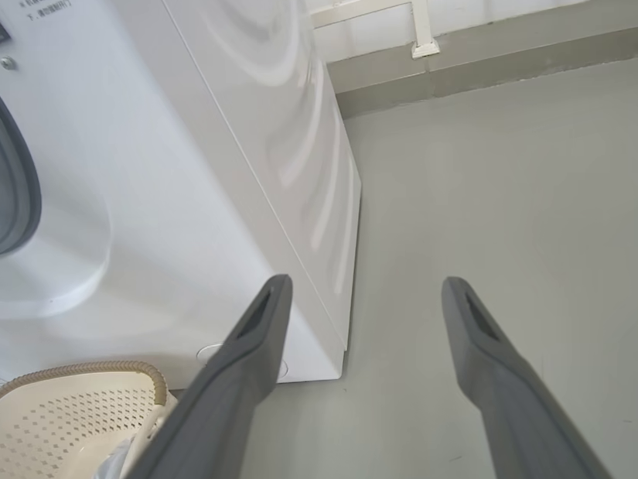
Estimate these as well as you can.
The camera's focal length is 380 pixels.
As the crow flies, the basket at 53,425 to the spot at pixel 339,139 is 56.0 cm.
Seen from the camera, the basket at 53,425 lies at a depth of 52.3 cm.
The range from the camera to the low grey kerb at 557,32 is 81.7 cm.
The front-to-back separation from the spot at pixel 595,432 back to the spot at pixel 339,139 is 26.7 cm.
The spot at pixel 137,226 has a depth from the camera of 30.3 cm.
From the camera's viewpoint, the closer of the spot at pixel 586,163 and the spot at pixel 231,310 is the spot at pixel 231,310.
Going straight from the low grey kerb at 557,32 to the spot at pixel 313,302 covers 89.9 cm.
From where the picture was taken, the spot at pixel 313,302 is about 39.9 cm away.
